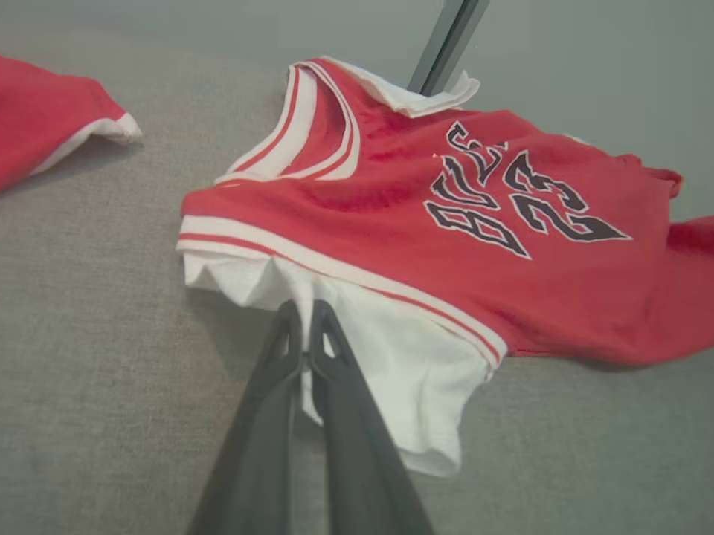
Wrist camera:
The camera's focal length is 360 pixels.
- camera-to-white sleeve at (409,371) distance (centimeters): 15
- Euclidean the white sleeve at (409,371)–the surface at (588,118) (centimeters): 86
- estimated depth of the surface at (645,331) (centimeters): 23
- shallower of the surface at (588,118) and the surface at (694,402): surface at (694,402)
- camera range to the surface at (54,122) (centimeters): 15
